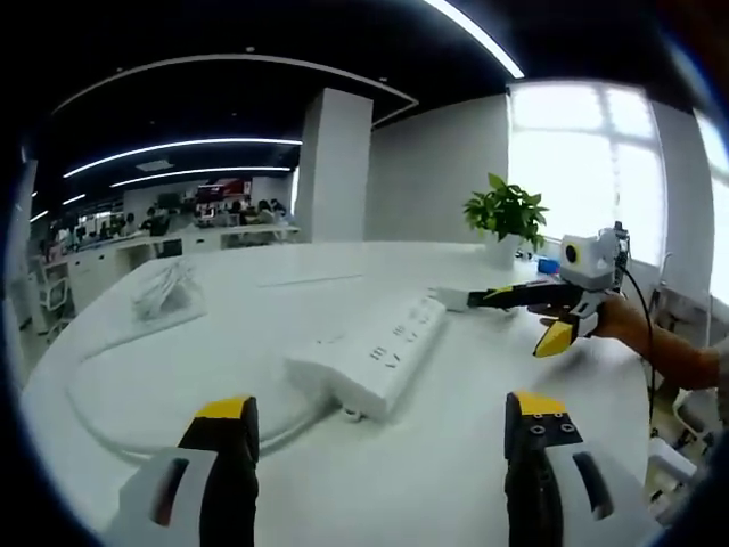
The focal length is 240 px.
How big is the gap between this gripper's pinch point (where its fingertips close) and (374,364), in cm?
5.7

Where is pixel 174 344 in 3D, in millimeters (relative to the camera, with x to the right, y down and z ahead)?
(-234, 69, 203)

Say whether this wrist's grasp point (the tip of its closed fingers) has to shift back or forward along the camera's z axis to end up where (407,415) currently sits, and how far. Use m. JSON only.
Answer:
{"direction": "forward", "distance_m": 0.032}

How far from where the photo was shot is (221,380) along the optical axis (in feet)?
0.55

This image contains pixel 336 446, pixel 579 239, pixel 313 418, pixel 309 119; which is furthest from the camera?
pixel 309 119

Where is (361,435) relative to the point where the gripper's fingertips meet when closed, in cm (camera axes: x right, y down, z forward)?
(-0.6, 4.8, 1.2)

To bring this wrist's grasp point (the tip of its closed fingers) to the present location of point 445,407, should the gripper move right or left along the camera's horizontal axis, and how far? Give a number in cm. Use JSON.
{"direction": "right", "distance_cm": 5.7}

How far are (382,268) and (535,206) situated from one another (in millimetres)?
719

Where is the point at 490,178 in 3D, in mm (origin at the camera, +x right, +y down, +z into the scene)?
(503, -468, 891)

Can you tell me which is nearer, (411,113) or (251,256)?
(251,256)

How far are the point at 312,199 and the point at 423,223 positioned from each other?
145.1cm

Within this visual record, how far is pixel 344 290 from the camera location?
43.4cm

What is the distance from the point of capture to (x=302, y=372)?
0.569ft

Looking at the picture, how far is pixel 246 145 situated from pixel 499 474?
5.75m

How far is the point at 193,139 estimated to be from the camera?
2.94 metres

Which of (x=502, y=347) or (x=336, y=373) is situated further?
(x=502, y=347)

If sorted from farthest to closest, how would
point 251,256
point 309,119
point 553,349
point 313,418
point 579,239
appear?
point 309,119, point 251,256, point 579,239, point 553,349, point 313,418

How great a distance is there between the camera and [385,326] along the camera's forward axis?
0.771 feet

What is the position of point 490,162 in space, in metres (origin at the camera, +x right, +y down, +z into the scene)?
(1.255, -1.341, 2.159)

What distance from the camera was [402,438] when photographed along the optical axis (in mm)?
134

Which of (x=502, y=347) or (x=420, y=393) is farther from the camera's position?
(x=502, y=347)

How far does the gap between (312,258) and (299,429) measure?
0.62 m

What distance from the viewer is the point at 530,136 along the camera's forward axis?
1719 mm

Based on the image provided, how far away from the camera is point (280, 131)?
3590mm

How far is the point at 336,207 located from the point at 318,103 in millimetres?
1444

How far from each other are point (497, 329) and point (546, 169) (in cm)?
235.7

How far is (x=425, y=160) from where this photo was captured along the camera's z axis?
2872 mm
